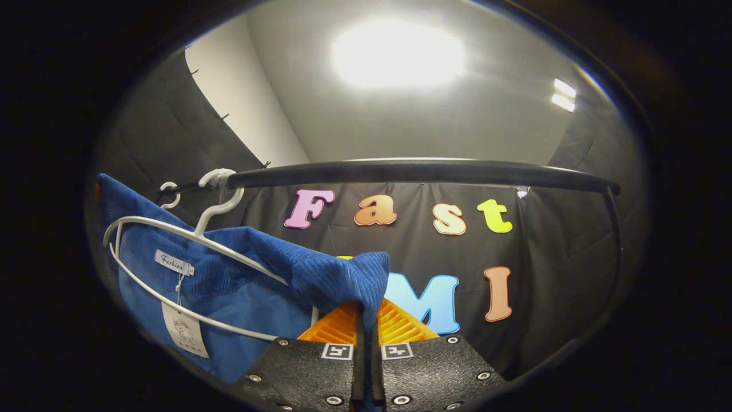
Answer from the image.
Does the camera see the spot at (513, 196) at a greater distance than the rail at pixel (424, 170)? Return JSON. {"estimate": true}
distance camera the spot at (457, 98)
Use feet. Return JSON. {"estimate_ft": 4.3}
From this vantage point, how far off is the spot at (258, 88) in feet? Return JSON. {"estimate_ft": 3.9}
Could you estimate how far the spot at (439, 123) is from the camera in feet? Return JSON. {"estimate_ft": 5.3}
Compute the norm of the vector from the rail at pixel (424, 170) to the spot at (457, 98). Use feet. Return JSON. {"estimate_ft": 6.2}
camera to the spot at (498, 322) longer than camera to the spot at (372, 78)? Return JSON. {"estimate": false}
